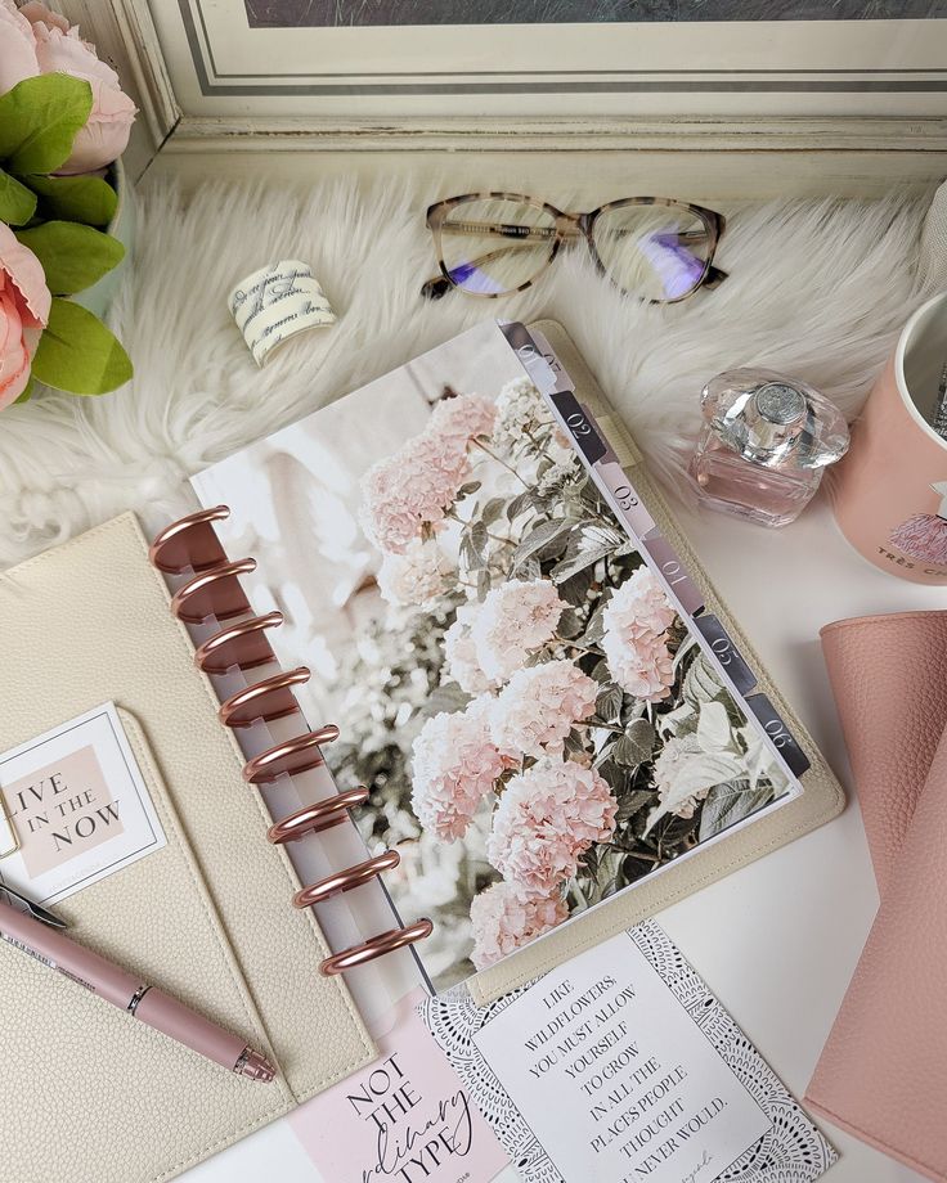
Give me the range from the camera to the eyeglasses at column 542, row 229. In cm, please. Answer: 58.0 cm
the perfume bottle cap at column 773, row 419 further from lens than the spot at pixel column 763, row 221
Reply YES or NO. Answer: NO
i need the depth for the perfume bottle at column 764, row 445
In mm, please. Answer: 489 mm
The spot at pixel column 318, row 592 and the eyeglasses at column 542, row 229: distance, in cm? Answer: 20.0 cm
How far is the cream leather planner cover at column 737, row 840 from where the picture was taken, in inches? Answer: 19.1 in
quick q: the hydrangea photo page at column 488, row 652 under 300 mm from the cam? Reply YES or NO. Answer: NO
